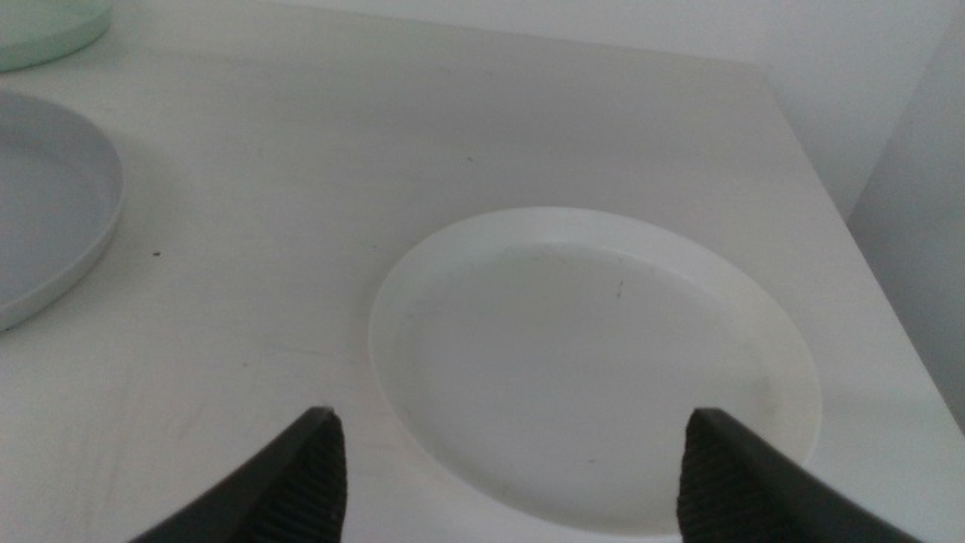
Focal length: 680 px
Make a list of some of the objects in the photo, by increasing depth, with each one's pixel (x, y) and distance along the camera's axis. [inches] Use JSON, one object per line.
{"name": "white oval plate", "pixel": [557, 362], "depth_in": 11.8}
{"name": "white oval plate", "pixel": [61, 180], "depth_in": 14.5}

